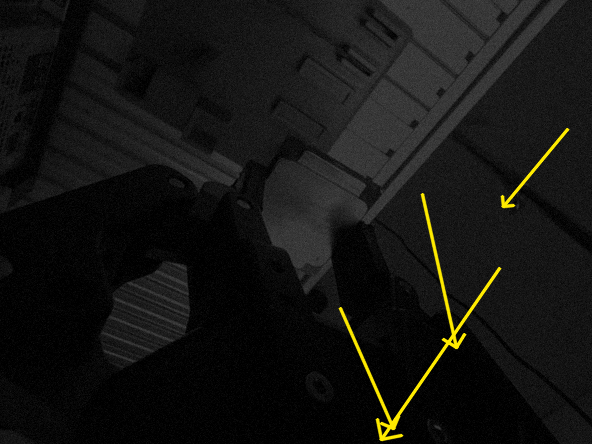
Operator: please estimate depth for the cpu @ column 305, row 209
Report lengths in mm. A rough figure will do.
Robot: The image puts the cpu @ column 305, row 209 at a depth of 146 mm.
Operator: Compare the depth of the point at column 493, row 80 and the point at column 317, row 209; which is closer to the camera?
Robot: Of the point at column 493, row 80 and the point at column 317, row 209, the camera is closer to the point at column 317, row 209.
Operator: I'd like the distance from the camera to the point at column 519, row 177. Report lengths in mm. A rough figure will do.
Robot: The camera depth at the point at column 519, row 177 is 547 mm.
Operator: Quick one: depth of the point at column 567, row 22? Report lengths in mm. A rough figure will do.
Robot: Looking through the camera, the point at column 567, row 22 is about 1086 mm away.
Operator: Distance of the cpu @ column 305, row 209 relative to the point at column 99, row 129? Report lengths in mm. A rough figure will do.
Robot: The estimated distance from the cpu @ column 305, row 209 to the point at column 99, row 129 is 336 mm.
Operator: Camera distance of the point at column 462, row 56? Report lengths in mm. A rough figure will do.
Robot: The estimated depth of the point at column 462, row 56 from the camera is 359 mm.
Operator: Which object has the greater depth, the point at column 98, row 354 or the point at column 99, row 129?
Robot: Of the point at column 98, row 354 and the point at column 99, row 129, the more distant from the viewpoint is the point at column 99, row 129.
